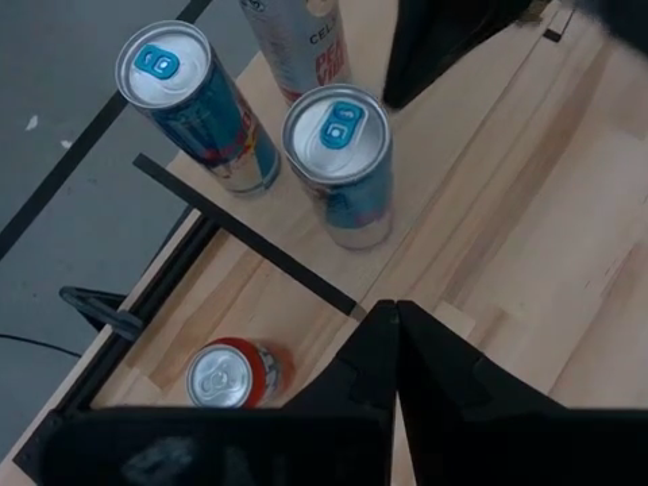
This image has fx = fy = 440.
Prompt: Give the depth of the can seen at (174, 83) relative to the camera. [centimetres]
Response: 22 centimetres.

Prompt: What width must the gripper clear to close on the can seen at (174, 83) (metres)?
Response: 0.05 metres.

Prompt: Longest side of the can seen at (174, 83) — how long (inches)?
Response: 5 inches.

